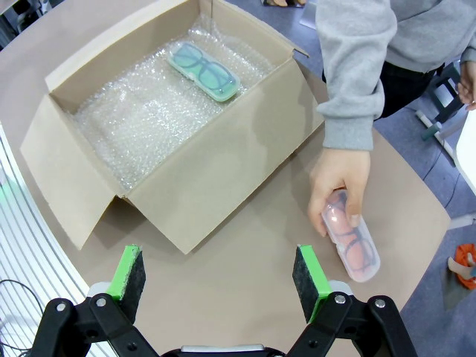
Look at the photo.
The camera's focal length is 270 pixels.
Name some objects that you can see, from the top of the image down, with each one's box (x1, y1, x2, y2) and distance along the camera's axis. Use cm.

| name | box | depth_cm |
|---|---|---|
| cardboard box | [21, 0, 323, 254] | 36.9 |
| clear bubble wrap | [72, 16, 275, 190] | 45.7 |
| green glasses case | [168, 42, 240, 102] | 45.9 |
| orange object | [322, 190, 380, 283] | 39.1 |

